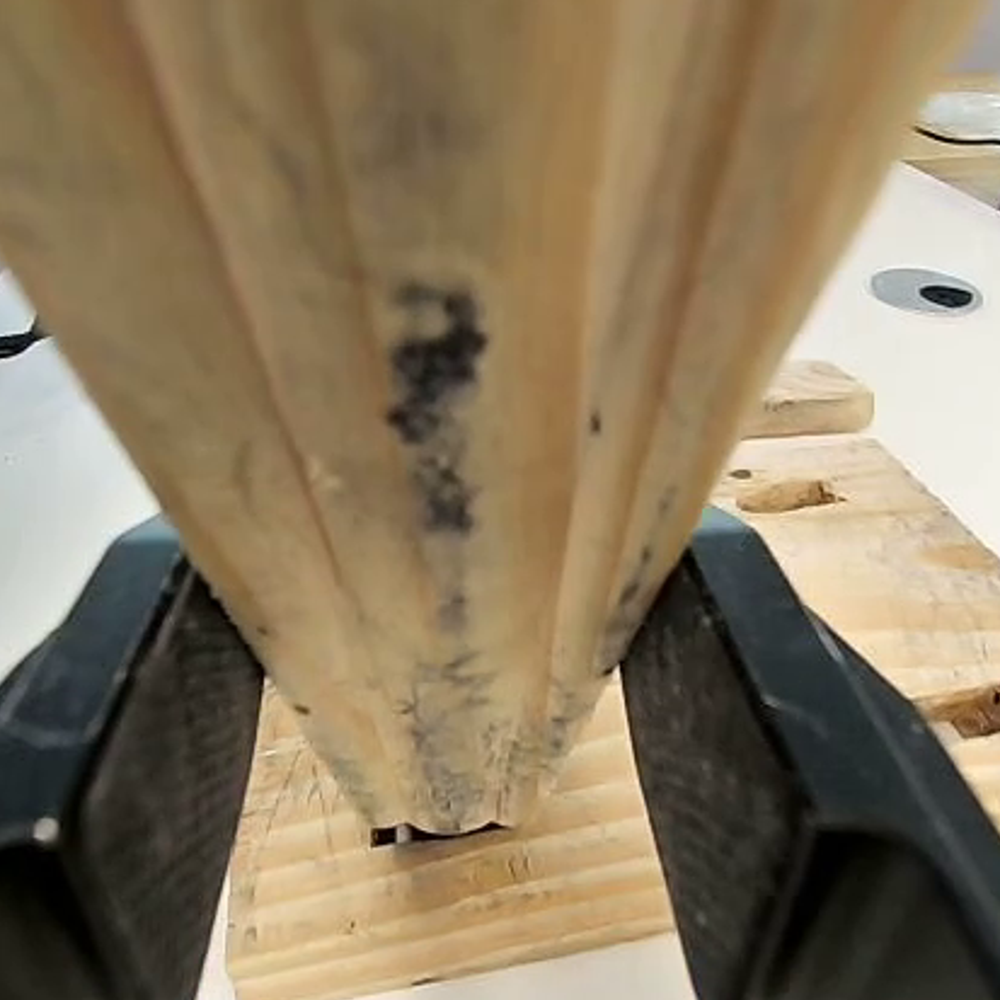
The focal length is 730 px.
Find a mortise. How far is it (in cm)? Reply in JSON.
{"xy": [795, 492], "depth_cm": 24.9}
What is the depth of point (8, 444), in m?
0.361
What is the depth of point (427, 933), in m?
0.160
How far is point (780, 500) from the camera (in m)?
0.249
